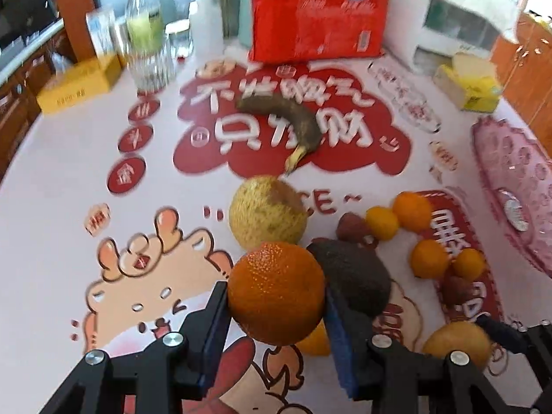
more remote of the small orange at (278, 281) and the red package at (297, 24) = the red package
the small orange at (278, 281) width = 1.5 in
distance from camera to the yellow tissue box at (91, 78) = 14.5 in
